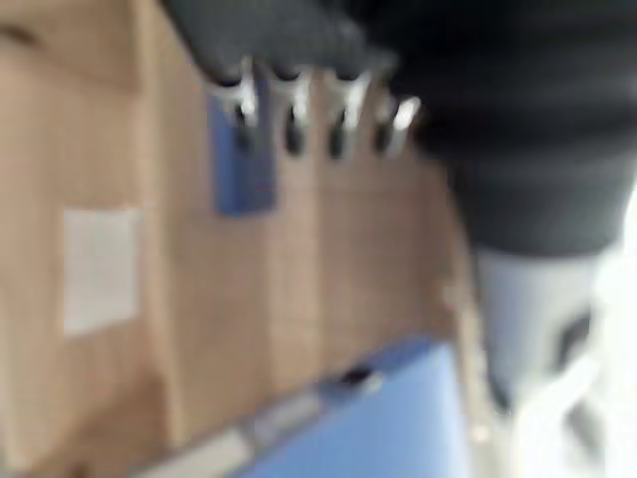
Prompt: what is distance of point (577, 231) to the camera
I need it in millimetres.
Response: approximately 92 mm

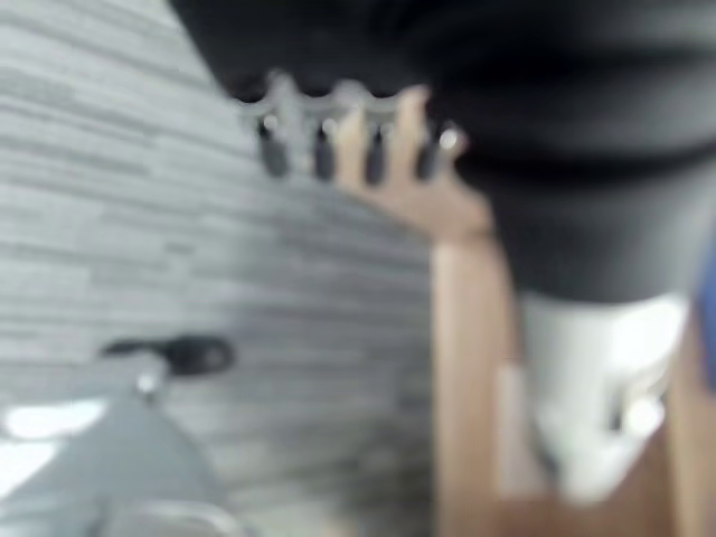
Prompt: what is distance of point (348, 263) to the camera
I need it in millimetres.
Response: approximately 660 mm

